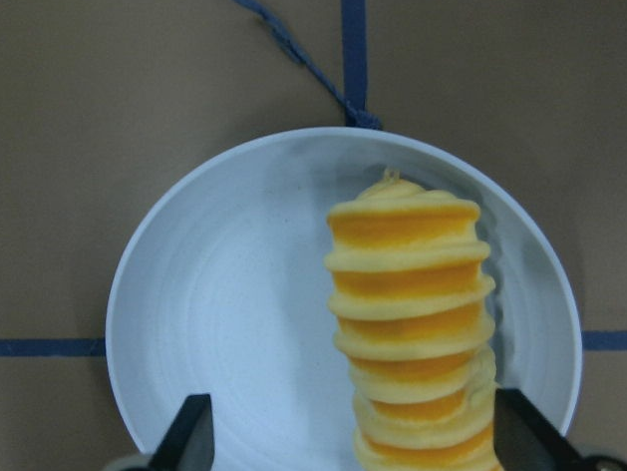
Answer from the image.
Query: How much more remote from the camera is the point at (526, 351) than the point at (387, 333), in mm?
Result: about 31 millimeters
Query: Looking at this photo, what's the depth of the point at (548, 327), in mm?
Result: about 192 millimeters
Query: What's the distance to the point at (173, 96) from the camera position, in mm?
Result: about 205 millimeters
